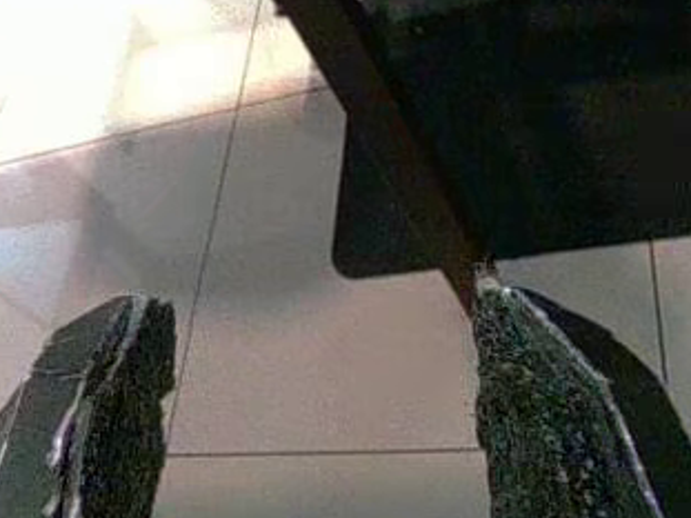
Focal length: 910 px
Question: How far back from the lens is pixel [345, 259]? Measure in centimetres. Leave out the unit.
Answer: 101.5

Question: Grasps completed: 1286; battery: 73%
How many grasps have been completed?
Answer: 1286 grasps have been completed.

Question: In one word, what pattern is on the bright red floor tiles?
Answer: Pale

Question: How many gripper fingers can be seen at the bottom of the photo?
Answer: Two gripper fingers can be seen.

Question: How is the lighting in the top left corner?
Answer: Very bright and washed out

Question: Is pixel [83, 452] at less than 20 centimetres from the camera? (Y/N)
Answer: Y

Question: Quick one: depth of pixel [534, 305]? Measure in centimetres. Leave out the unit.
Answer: 10.5

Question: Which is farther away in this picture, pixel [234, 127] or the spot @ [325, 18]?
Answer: pixel [234, 127]

